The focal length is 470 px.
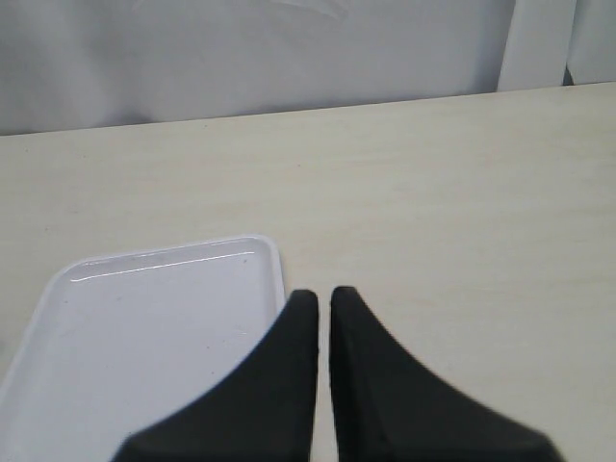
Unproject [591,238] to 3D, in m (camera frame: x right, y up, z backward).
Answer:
(0.248, -0.024, -0.419)

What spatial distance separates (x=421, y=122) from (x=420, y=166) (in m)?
0.116

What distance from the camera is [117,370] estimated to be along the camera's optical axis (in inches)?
13.51

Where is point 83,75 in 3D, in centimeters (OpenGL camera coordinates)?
(-31.2, 18.9, -66.7)

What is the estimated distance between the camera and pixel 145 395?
325mm

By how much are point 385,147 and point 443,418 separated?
0.540m

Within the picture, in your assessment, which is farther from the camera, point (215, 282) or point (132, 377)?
point (215, 282)

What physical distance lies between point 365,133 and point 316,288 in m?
0.291

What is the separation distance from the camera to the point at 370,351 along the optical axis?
8.3 cm

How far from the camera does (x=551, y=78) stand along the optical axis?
67.3cm

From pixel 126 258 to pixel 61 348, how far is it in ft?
0.312

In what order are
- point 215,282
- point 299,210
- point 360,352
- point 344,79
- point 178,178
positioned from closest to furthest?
1. point 360,352
2. point 215,282
3. point 299,210
4. point 178,178
5. point 344,79

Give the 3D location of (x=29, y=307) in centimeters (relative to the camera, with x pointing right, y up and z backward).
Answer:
(-23.3, -8.1, -40.2)

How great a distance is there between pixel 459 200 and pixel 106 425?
0.362m

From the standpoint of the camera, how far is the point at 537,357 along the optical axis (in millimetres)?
326

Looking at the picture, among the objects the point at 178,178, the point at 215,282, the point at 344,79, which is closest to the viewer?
the point at 215,282

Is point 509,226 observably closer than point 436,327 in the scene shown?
No

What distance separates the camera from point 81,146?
654mm

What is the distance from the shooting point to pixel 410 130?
0.617 metres

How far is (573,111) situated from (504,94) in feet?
0.315

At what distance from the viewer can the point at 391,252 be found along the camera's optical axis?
423 mm

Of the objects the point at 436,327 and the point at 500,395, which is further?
the point at 436,327

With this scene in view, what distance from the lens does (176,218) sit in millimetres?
492
